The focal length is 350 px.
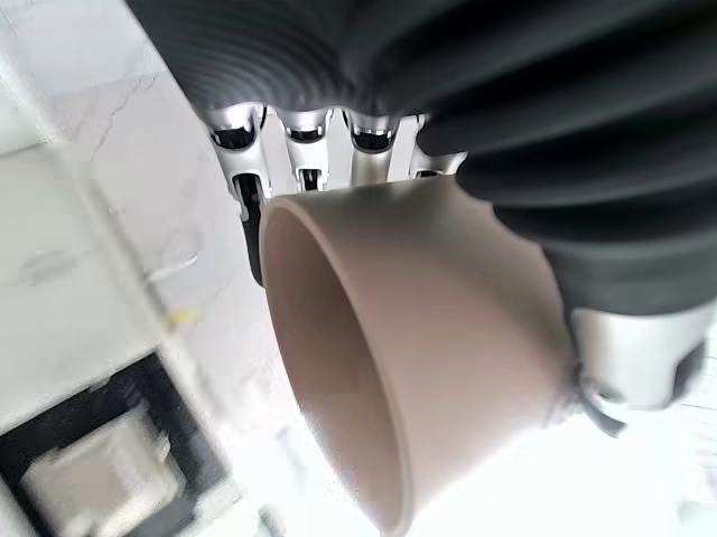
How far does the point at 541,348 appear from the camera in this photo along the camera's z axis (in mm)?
83

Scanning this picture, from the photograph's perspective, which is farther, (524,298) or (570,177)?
(524,298)

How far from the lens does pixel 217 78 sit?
0.072m

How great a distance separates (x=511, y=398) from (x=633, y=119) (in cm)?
5.8

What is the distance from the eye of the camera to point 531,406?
82 mm

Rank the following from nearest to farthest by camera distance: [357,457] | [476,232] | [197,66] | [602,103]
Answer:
[602,103], [197,66], [476,232], [357,457]

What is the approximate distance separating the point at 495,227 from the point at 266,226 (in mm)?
72

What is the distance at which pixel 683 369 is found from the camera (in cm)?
6.9

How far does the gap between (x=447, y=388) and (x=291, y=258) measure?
8.4cm

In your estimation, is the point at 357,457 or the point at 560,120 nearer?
the point at 560,120

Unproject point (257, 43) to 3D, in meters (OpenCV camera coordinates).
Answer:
(-0.018, -0.042, 0.060)

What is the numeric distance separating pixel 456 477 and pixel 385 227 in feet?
0.191

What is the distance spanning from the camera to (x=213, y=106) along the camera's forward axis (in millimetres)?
87

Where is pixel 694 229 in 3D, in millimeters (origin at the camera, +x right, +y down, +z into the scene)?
(46, -8, 49)

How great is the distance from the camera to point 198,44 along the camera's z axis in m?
0.063

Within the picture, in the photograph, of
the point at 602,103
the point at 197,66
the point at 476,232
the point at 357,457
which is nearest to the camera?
the point at 602,103

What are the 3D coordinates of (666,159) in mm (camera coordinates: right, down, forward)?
(39, -17, 45)

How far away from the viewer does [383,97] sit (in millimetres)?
63

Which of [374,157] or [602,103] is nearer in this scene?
[602,103]

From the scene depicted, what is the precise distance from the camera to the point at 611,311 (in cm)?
6.4

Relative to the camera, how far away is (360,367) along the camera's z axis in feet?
0.509

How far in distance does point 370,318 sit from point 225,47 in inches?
2.20

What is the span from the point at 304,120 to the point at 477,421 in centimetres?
10.9
